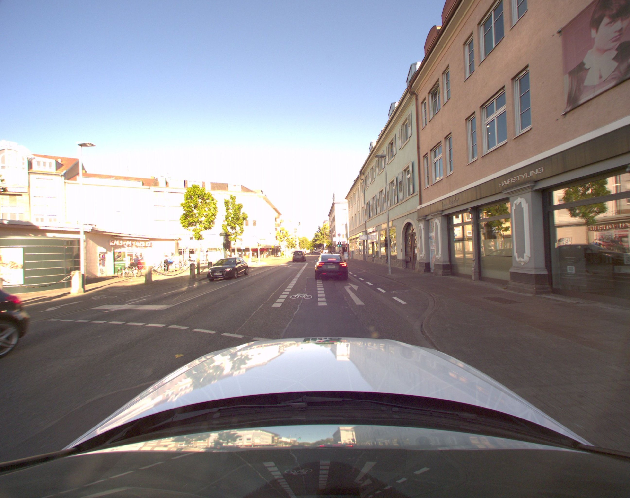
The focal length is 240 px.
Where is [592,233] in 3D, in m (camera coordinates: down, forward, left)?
(-0.42, 7.02, -8.15)

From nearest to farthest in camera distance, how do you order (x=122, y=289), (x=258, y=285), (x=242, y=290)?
(x=242, y=290)
(x=258, y=285)
(x=122, y=289)

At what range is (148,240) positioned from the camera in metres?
26.0

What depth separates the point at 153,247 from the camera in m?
26.6

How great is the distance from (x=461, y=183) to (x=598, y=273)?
5216 millimetres

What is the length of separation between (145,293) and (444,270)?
14.9 meters

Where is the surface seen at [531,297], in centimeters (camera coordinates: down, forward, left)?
(133, 635, -571)

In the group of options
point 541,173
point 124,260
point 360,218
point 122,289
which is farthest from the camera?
point 360,218

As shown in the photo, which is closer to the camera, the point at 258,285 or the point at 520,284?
the point at 520,284

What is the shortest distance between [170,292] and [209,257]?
4769cm

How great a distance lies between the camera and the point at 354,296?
8.21 metres

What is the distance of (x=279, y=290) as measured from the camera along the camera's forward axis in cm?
964

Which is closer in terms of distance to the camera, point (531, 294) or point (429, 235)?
point (531, 294)

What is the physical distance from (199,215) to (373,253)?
1934 centimetres

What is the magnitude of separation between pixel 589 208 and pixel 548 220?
1214mm

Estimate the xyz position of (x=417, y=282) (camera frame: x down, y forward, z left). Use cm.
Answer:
(147, 998, -417)

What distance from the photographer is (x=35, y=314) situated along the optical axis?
4463 mm

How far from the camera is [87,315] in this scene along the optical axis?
7333 millimetres

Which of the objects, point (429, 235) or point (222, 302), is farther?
point (429, 235)

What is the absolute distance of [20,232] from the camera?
586 inches

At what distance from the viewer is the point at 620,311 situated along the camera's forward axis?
4702mm

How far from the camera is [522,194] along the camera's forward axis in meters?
7.21

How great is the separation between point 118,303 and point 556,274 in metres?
15.3
